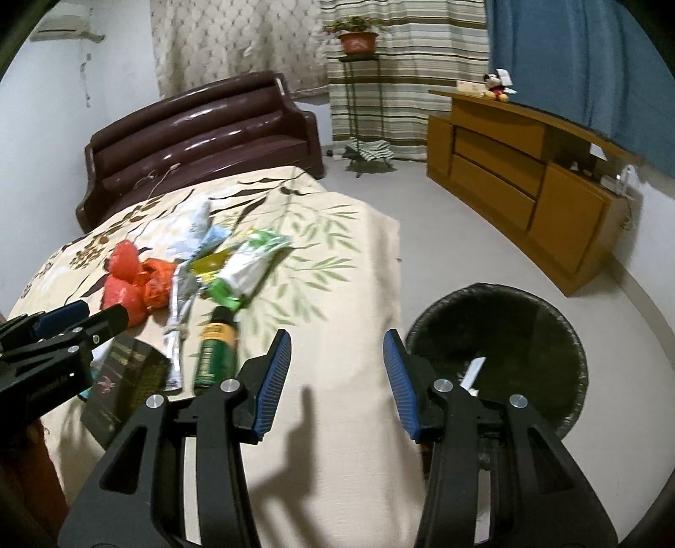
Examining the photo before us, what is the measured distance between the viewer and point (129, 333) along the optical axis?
181mm

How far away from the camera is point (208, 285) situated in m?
0.207

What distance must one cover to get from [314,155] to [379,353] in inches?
74.06

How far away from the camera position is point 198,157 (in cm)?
171.2

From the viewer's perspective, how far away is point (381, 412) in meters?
0.132

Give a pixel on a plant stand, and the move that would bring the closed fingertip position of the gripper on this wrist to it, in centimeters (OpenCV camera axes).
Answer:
[360,58], offset (16.2, -158.2, 128.1)

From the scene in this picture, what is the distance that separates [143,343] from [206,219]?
195 millimetres

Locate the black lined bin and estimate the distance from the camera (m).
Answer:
[498, 358], 0.334 m

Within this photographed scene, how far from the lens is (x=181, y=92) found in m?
1.635

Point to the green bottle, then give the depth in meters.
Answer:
(215, 350), 0.144 meters

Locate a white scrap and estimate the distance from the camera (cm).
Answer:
[474, 371], 34.4 cm

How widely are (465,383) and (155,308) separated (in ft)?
1.340

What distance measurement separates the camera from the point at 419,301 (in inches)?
37.59

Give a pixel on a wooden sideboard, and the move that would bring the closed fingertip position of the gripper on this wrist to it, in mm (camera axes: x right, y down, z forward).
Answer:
(527, 185), offset (868, -435, 788)

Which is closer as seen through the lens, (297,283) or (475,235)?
(297,283)

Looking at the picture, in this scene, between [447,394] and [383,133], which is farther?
[383,133]

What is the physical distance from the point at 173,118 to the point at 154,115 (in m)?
0.188

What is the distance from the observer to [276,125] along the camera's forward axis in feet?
6.205

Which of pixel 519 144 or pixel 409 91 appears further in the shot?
pixel 409 91

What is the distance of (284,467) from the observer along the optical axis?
10.6 cm

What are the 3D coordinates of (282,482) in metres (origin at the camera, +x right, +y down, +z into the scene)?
(-0.029, 0.108, 0.099)

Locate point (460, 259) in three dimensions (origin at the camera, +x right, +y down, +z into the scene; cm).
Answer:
(55.9, -5.9, 110.3)
